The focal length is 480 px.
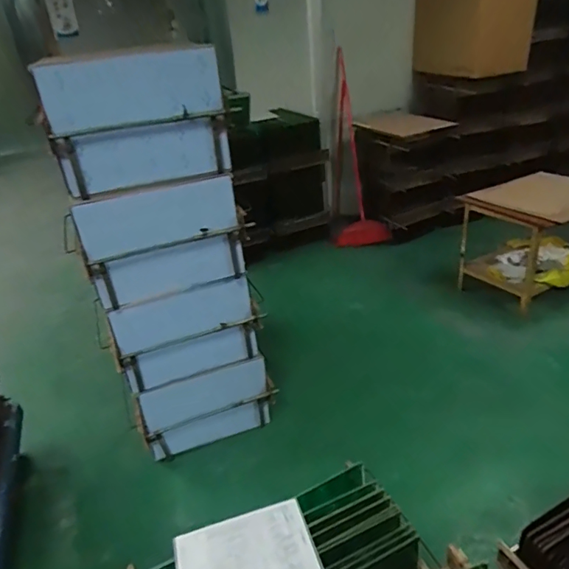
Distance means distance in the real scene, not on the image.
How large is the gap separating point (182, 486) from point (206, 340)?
54.0 cm

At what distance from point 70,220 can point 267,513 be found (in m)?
0.952

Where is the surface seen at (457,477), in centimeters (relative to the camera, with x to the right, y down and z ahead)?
(59.0, 65.8, 164.6)

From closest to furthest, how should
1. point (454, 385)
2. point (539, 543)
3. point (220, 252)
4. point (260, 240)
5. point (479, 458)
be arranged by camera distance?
point (539, 543)
point (220, 252)
point (479, 458)
point (454, 385)
point (260, 240)

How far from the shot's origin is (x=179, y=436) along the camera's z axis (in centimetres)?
177.4

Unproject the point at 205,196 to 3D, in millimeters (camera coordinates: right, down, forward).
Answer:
(-240, -266, 1458)

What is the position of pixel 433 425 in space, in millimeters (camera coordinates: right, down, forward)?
(557, 527, 1801)

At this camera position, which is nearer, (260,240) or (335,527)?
(335,527)

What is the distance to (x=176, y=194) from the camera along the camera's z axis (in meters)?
1.409

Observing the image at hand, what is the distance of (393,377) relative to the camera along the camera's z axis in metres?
1.986

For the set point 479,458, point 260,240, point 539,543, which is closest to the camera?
point 539,543

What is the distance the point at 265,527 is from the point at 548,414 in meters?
1.274

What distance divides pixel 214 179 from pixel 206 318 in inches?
17.95

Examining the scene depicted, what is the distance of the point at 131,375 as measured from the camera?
1605mm

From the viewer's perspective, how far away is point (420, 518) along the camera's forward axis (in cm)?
154.6

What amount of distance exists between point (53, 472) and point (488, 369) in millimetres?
1811

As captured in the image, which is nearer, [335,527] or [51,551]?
[335,527]

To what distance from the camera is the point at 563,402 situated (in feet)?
6.200

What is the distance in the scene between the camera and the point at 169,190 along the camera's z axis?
1382 mm

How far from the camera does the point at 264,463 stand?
174.8 cm

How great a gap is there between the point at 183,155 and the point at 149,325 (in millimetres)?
557

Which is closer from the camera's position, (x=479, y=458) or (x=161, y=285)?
(x=161, y=285)

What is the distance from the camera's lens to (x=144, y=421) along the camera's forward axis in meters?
1.706
